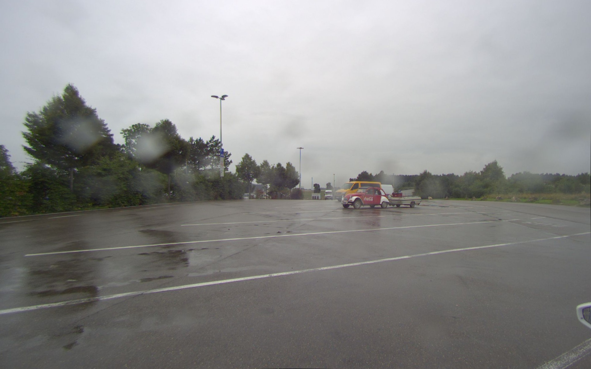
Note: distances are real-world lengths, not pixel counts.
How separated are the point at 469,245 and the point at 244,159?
3168 cm

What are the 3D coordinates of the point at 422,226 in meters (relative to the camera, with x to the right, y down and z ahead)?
(4.74, 1.45, 11.48)

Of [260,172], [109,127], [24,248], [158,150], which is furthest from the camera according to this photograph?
[109,127]

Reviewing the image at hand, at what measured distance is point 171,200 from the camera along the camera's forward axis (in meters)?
23.6

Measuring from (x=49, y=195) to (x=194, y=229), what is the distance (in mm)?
10360

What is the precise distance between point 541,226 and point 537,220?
98.9 inches

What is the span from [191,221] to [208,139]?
51581mm

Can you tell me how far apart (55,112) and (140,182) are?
6430mm

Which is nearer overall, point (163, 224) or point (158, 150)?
point (163, 224)

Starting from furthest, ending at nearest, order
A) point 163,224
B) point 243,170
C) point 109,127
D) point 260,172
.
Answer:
1. point 109,127
2. point 260,172
3. point 243,170
4. point 163,224

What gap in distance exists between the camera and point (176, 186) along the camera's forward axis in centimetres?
2488

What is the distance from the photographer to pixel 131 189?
1970 cm

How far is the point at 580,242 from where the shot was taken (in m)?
8.83

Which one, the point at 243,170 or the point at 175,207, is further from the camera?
the point at 243,170

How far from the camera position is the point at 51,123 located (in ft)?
49.8

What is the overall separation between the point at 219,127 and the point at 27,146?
17792 mm

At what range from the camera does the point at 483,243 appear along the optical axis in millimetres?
8250

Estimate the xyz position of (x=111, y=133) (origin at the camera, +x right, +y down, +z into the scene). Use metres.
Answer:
(-34.89, -9.53, 56.69)

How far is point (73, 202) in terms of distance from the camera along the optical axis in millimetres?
16354

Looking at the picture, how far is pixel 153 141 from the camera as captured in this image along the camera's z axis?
73.8ft

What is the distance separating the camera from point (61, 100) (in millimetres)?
15965

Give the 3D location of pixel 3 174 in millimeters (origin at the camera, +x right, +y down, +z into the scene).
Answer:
(-12627, -489, 13004)

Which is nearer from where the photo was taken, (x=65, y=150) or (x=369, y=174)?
(x=65, y=150)
